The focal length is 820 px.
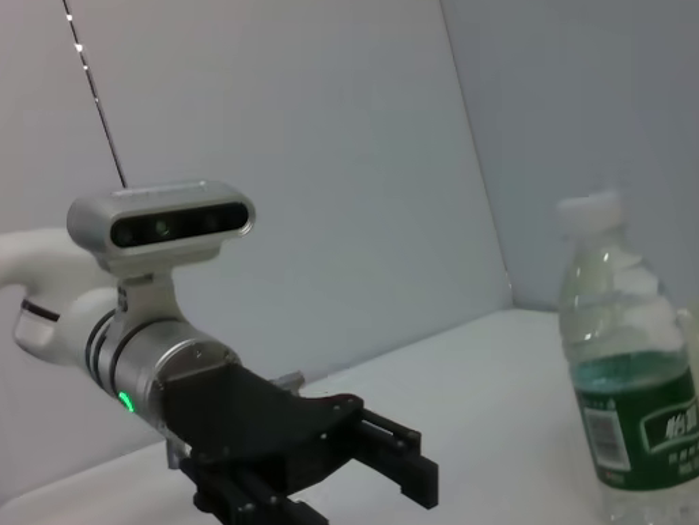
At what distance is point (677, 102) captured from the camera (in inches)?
26.47

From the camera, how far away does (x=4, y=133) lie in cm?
79.7

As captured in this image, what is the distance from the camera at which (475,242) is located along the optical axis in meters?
0.990

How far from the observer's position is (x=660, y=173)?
71.6cm

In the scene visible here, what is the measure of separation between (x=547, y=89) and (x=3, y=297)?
1.858 ft

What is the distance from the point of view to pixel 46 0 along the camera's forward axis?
80.6 centimetres

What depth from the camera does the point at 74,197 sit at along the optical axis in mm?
824

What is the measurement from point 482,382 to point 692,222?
230 mm

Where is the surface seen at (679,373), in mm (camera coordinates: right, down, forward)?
(161, 54, 398)

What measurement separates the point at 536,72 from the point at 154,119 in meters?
0.390

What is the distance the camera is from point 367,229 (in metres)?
0.937

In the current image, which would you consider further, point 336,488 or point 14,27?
point 14,27

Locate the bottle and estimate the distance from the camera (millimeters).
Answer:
[637, 405], 399 millimeters

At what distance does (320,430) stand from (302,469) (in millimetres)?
19

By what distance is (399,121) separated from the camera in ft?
3.102

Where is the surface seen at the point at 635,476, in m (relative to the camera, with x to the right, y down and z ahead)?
(0.142, 0.107, 0.408)

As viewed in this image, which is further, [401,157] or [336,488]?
[401,157]

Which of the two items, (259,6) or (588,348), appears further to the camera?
(259,6)
